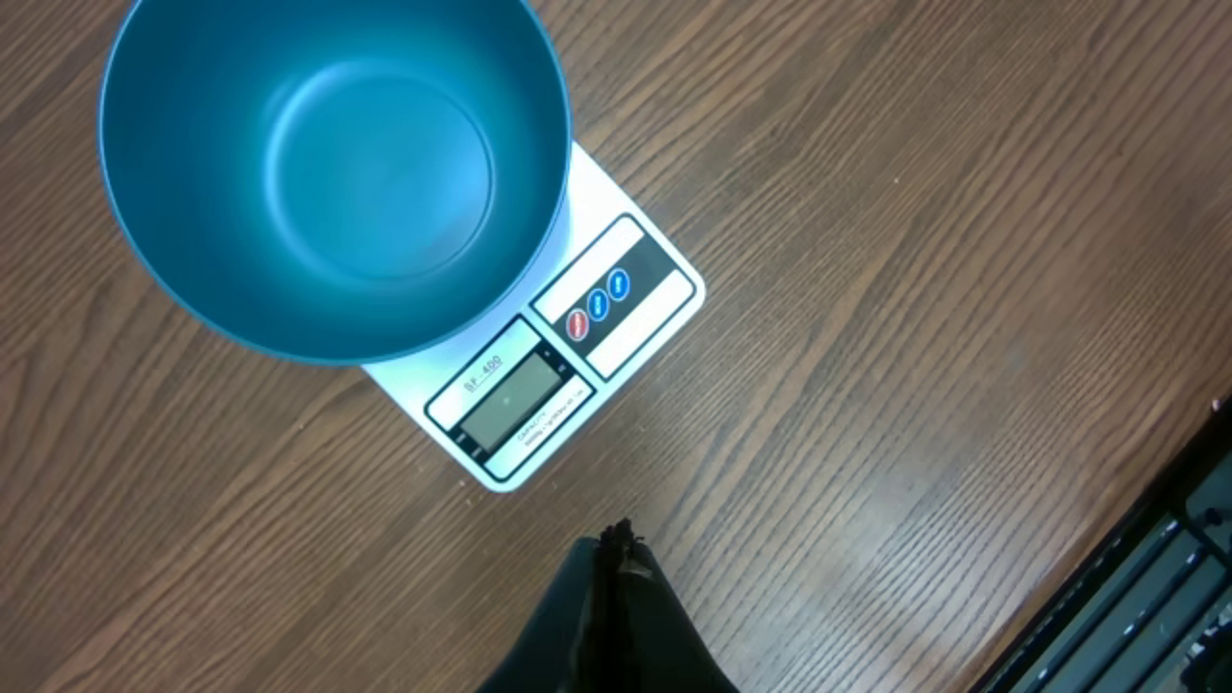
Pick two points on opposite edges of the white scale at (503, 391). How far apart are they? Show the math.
Real size ≈ 15.2 cm
Edges: (430, 433), (646, 216)
Size in the image = √((646 − 430)² + (433 − 216)²) = 306 px
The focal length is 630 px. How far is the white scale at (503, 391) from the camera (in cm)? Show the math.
Distance = focal length × real size / size in the image = 630 × 15.2 / 306 = 31.3 cm
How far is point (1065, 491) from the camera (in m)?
0.350
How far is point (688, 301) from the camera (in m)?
0.321
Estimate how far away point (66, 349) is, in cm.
31.3
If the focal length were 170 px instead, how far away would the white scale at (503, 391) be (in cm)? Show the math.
Distance = focal length × real size / size in the image = 170 × 15.2 / 306 = 8.4 cm
